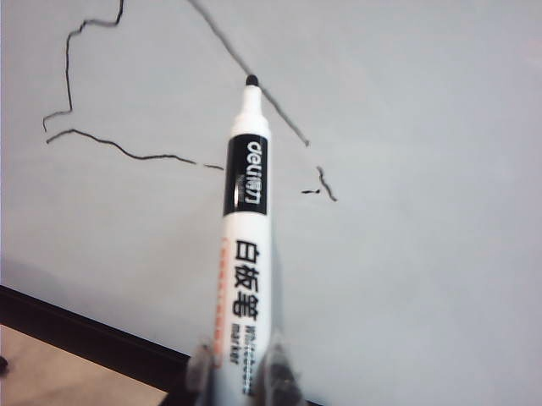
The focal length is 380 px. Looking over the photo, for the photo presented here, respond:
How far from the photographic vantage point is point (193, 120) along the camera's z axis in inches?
9.58

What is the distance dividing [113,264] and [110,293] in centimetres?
3.8

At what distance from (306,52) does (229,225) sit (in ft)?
0.429

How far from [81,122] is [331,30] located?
193 millimetres

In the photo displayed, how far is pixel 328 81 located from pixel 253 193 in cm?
11.7

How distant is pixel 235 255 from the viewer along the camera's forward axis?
0.098 metres

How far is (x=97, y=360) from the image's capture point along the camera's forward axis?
0.362 metres

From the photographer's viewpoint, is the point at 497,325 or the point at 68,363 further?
the point at 68,363

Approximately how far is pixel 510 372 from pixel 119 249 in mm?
297

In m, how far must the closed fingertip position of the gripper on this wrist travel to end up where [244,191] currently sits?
0.042

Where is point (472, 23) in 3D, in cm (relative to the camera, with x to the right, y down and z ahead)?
(8.5, -7.7, 16.7)

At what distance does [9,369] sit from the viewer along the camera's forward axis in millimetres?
424

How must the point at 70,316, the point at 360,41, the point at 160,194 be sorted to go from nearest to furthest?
1. the point at 360,41
2. the point at 160,194
3. the point at 70,316

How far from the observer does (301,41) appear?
0.198 metres

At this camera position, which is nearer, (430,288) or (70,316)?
(430,288)

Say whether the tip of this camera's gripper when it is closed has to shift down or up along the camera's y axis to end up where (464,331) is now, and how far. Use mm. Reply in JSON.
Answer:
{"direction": "down", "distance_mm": 42}

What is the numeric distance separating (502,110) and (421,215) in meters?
0.066

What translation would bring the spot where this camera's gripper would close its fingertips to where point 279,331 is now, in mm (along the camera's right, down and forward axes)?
(12, 62, 200)

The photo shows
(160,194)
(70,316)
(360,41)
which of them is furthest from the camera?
(70,316)

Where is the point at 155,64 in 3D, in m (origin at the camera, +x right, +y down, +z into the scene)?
(-0.074, -0.084, 0.236)

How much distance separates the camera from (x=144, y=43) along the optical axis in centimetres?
23.3

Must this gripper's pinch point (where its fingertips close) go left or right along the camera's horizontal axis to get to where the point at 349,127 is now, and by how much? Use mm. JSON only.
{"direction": "right", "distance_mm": 49}

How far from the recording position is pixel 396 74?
0.188 meters

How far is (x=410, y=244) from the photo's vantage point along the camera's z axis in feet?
0.737

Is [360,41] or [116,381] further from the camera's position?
[116,381]

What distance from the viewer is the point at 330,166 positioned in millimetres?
221

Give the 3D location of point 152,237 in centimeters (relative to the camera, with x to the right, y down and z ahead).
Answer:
(-9.8, 2.8, 30.6)
